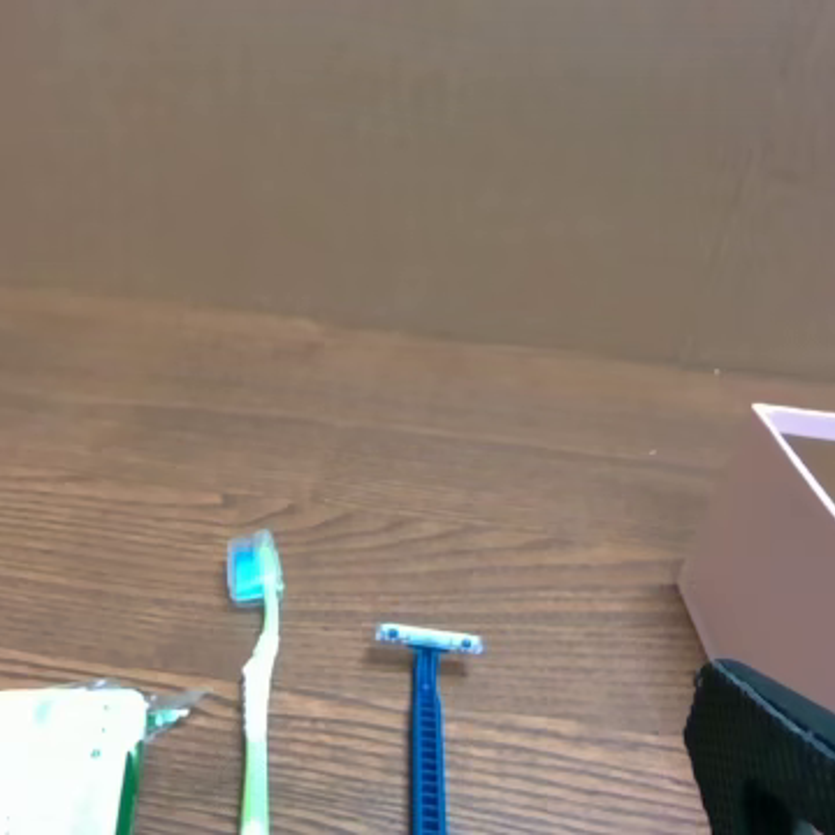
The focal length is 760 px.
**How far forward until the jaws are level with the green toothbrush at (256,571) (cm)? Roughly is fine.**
approx. 21 centimeters

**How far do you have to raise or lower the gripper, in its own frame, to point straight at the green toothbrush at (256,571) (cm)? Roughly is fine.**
down 14 centimeters

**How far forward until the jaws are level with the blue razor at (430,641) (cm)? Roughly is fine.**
approx. 17 centimeters

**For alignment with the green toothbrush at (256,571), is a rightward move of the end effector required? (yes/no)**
no

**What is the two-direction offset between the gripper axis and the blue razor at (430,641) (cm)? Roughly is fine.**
right 4 centimeters / down 15 centimeters

